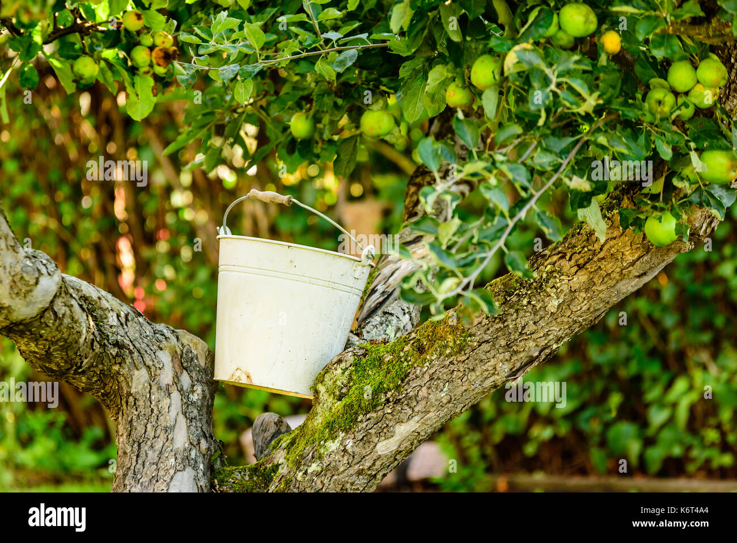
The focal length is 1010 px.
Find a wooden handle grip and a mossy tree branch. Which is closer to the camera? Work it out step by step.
Wooden handle grip: pixel (270, 197), depth ≈ 187.0 cm
Mossy tree branch: pixel (461, 358), depth ≈ 166.3 cm
Comparison: 166.3 < 187.0
Closer to the camera: mossy tree branch
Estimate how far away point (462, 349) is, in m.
1.663
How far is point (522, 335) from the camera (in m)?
1.645
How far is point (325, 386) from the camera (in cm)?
179.7
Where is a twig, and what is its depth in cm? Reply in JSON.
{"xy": [299, 55], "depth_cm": 161.1}
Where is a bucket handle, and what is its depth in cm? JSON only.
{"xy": [288, 202], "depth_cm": 187.3}
